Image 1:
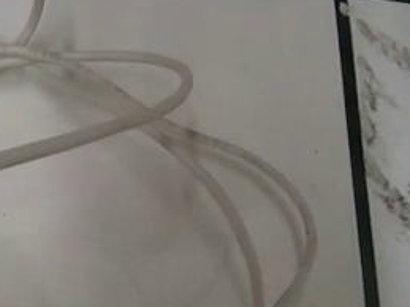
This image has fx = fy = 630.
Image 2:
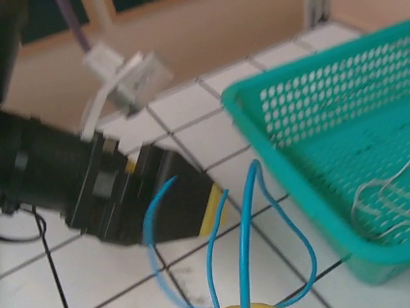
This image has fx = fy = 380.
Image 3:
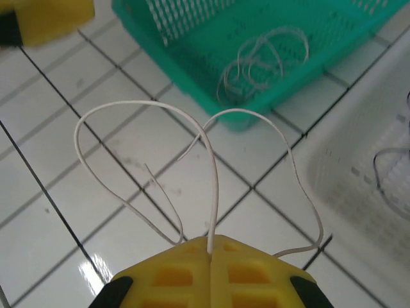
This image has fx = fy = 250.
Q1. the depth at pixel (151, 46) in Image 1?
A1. That's 13.1 cm.

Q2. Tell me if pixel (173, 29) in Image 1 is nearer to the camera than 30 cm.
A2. Yes

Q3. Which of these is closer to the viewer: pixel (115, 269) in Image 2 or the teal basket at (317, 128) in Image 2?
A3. The closer one is pixel (115, 269) in Image 2.

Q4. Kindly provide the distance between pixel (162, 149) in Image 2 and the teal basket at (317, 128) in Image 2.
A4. About 29.3 cm apart.

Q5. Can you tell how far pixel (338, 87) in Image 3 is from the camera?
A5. I'd say 35.2 cm.

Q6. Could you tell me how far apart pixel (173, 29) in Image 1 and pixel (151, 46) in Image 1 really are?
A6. It comes to 0.7 cm.

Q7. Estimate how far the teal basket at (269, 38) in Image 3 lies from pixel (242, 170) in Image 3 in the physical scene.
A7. roughly 22.5 cm

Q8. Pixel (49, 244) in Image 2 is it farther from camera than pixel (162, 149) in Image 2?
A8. Yes

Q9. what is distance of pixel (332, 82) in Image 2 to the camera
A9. 45.0 cm.

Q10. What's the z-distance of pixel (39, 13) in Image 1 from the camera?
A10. 12.2 cm or so.

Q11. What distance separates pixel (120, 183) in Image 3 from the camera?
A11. It's roughly 33.6 cm from the lens.

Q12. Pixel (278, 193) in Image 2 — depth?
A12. 42.6 cm or so.

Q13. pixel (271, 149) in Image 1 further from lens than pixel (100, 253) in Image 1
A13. Yes

